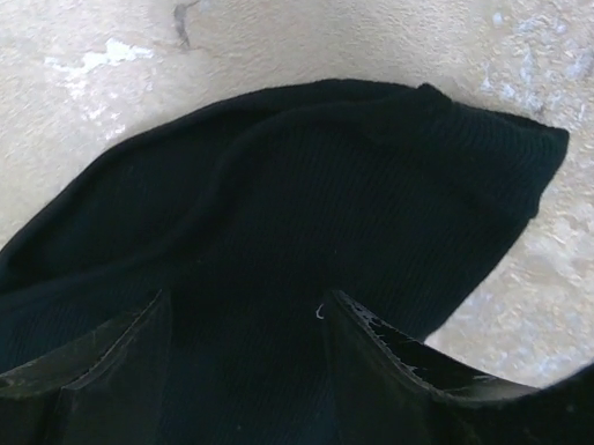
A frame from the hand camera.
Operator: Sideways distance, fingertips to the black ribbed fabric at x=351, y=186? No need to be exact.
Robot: 31 mm to the right
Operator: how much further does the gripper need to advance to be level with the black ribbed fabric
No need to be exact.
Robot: 22 mm
